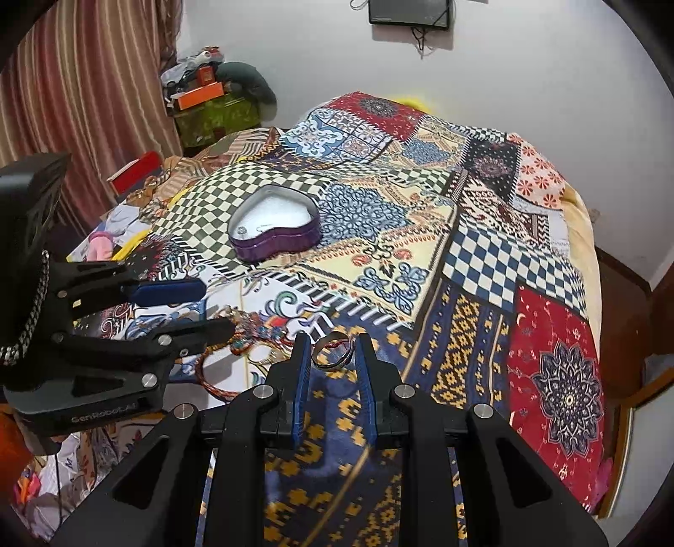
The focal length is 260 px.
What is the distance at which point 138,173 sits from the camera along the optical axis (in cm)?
92.2

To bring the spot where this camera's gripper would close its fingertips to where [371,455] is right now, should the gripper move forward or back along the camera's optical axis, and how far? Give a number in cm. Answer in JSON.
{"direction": "back", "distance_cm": 2.3}

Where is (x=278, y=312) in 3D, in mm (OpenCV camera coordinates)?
(-38, 25, 194)

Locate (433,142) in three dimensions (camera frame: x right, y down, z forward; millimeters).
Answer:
(266, -346, 560)

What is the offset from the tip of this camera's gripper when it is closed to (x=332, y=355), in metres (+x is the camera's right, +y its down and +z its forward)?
(0.002, 0.014, 0.035)

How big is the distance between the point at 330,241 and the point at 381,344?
14.7 centimetres

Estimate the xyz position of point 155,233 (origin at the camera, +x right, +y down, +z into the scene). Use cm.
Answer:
(-27.3, -7.1, 34.2)

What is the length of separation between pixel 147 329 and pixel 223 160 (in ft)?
3.21

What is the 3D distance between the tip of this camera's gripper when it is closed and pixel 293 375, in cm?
4.3

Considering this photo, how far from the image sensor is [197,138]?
54.37 inches

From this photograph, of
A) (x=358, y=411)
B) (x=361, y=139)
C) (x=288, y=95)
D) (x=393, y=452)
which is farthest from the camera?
(x=288, y=95)

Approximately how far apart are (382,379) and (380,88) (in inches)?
59.22

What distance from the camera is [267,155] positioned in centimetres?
45.7

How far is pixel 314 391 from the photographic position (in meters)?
0.14

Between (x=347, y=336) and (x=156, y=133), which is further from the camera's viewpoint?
(x=156, y=133)

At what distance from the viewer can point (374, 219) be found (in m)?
0.30

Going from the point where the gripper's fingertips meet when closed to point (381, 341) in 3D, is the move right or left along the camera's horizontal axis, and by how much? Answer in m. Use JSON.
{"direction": "right", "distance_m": 0.034}

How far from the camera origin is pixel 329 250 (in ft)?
0.77

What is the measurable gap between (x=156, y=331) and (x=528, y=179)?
67.8 cm

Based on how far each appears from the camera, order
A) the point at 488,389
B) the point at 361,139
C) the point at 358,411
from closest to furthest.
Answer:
1. the point at 358,411
2. the point at 488,389
3. the point at 361,139

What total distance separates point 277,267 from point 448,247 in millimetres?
165

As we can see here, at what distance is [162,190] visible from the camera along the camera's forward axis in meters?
0.76

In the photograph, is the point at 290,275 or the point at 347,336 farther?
the point at 290,275

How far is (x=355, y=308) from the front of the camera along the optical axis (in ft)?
0.62

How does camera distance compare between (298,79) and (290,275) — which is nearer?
(290,275)

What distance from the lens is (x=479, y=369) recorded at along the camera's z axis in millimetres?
170

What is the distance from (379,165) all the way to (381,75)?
1.05 m
